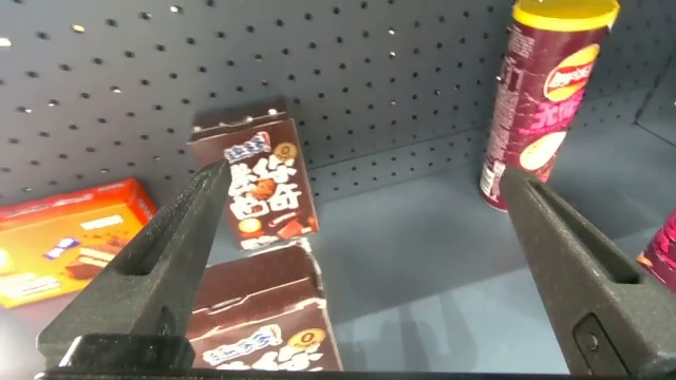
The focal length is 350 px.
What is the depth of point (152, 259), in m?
0.08
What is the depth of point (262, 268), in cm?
17.6
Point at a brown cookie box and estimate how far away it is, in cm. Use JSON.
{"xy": [259, 328], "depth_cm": 16.3}
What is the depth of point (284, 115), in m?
0.30
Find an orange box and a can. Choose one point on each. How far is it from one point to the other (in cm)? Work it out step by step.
Orange box: pixel (67, 231), depth: about 31.7 cm
Can: pixel (562, 26), depth: about 25.2 cm
Offset in the image plane: about 44.4 cm
Depth offset = 31.7 - 25.2 = 6.5 cm
Distance = sqrt(offset in the image plane^2 + depth offset^2) = sqrt(44.4^2 + 6.5^2) = 44.9 cm
